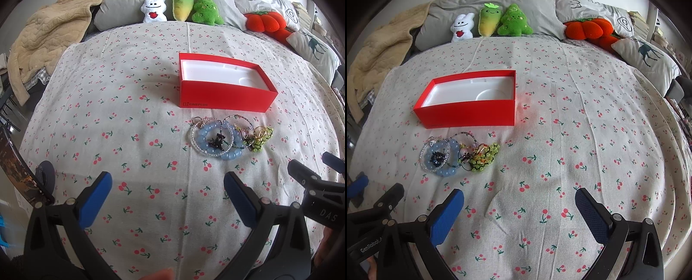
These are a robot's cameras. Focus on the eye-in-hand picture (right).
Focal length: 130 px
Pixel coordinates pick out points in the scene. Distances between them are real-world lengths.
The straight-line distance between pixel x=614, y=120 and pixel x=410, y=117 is forty-six centimetres.
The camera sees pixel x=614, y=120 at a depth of twenty-three centimetres.
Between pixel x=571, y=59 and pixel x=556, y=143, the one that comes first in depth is pixel x=556, y=143.
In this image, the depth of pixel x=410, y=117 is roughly twenty-two centimetres.
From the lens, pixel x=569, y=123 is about twenty-two centimetres away.
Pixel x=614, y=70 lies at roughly thirty-two centimetres from the camera.
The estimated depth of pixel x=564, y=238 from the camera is thirteen centimetres.
